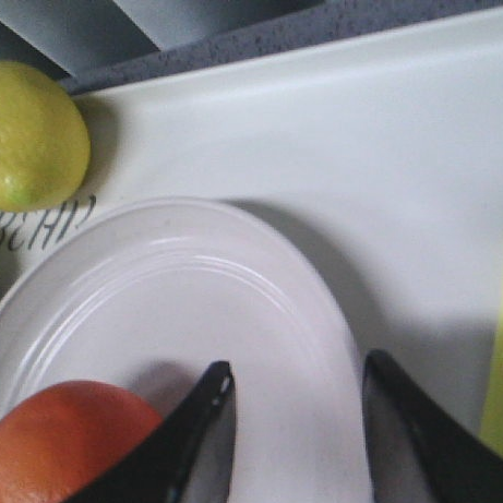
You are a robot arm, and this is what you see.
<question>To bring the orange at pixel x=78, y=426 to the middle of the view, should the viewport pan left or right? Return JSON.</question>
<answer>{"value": "left"}</answer>
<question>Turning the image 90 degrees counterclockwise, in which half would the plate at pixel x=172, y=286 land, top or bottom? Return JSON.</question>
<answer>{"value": "bottom"}</answer>
